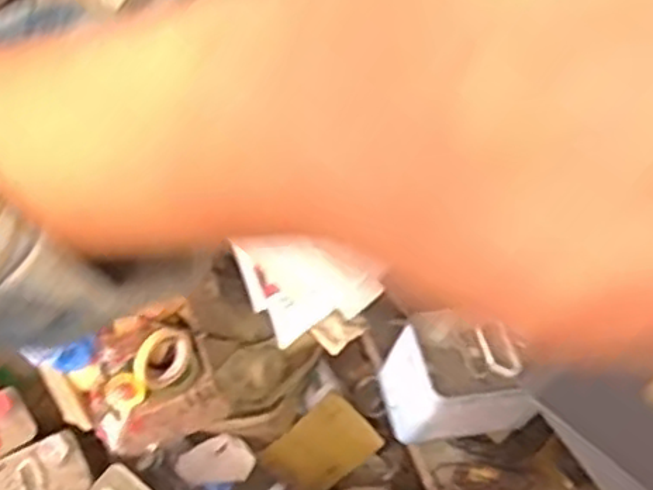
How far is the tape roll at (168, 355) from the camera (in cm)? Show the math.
Edge pixels: (163, 327), (163, 389)
True span: about 9.4 cm
Apparent span = 389 - 327 = 62 px
Focal length: about 830 px
Distance from the camera = focal length * true span / apparent span = 830 * 9.4 / 62 = 125.8 cm
